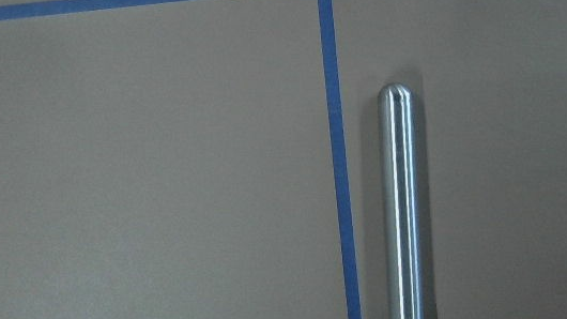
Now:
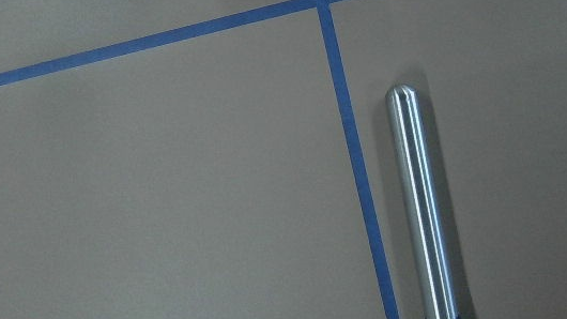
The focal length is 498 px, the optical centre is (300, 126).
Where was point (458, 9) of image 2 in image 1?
[465, 10]
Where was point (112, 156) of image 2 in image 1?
[69, 123]
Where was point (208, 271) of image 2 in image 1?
[164, 257]
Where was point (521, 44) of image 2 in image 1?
[523, 56]
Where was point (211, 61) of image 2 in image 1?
[193, 31]
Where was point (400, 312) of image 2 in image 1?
[363, 317]
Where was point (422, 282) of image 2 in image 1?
[391, 290]
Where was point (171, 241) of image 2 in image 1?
[127, 222]
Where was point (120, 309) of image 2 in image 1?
[62, 290]
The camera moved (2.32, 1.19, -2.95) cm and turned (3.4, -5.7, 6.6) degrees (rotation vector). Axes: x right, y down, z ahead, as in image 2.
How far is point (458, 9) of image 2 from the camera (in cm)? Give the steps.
Match in image 1: (465, 10)
Lens distortion: small
Without the rotation = (465, 10) rotated by (-3.4, 5.7, -6.6) degrees = (506, 16)
Parallax in x = 506 − 458 = 48 px
Pixels from centre = 506 − 300 = 206 px
Depth = (focal length × move right − pixels from centre × move ahead) ÷ parallax = (498 × 2.32 − 206 × (-2.95)) ÷ 48 = (1155.36 − (-607.7)) ÷ 48 = 1763.06 ÷ 48 = 36.7 cm
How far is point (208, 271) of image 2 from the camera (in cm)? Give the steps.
Match in image 1: (164, 257)
Lens distortion: small
Without the rotation = (164, 257) rotated by (-3.4, 5.7, -6.6) degrees = (231, 298)
Parallax in y = 298 − 271 = 27 px
Pixels from centre = 298 − 126 = 172 px
Depth = (focal length × move down − pixels from centre × move ahead) ÷ parallax = (498 × 1.19 − 172 × (-2.95)) ÷ 27 = (592.62 − (-507.4)) ÷ 27 = 1100.02 ÷ 27 = 40.7 cm
